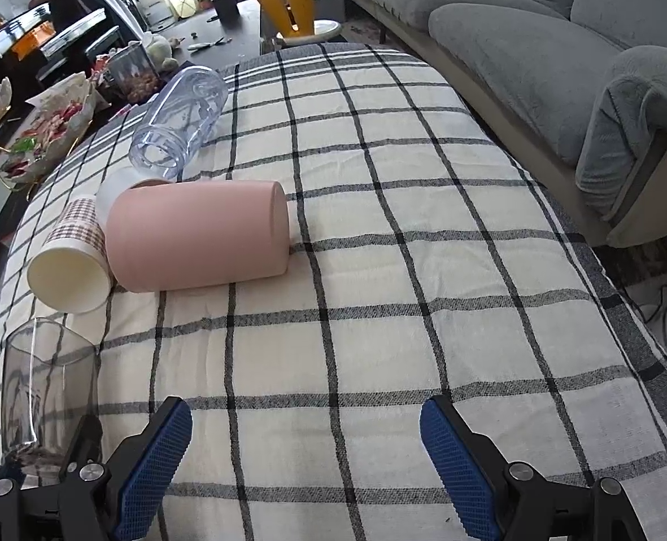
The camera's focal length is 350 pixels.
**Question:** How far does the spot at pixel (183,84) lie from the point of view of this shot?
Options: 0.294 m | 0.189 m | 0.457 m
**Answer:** 0.294 m

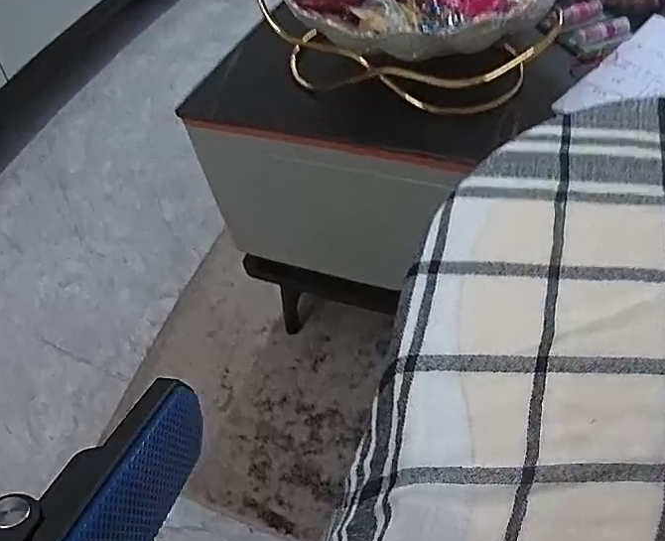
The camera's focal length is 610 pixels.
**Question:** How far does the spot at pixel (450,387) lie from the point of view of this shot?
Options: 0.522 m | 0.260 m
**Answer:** 0.260 m

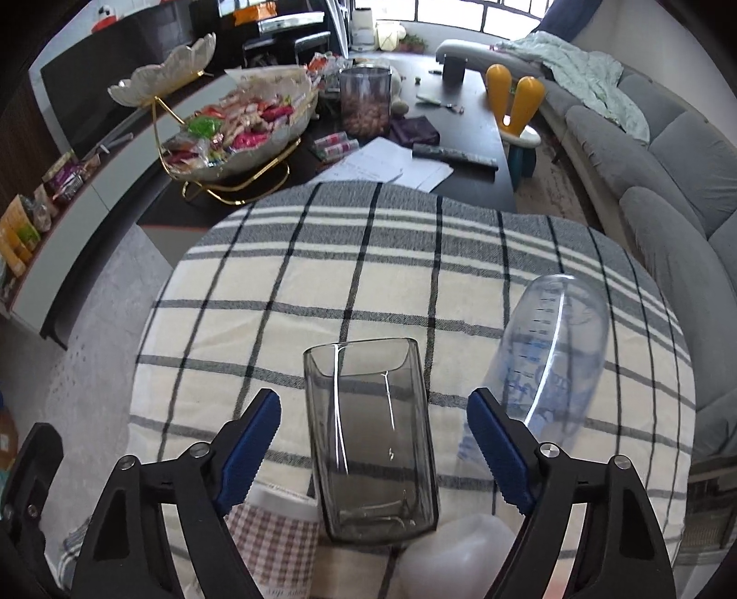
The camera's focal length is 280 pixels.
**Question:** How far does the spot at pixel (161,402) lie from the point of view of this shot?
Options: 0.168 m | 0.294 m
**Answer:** 0.168 m

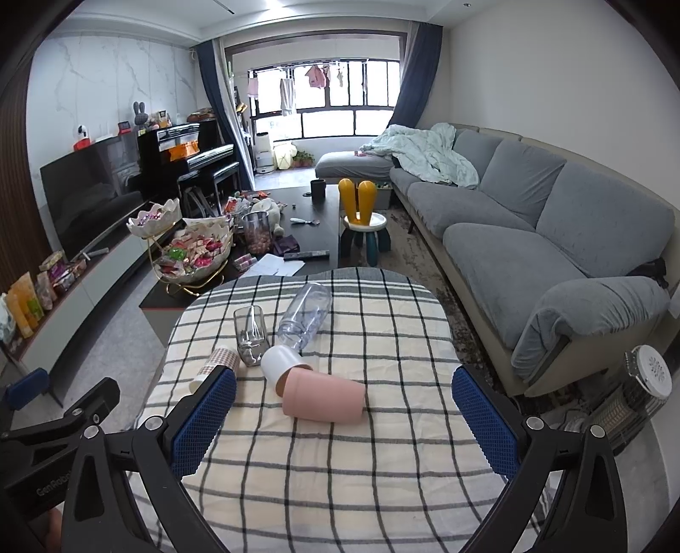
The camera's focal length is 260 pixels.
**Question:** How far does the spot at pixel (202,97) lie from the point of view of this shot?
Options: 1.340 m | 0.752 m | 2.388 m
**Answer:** 2.388 m

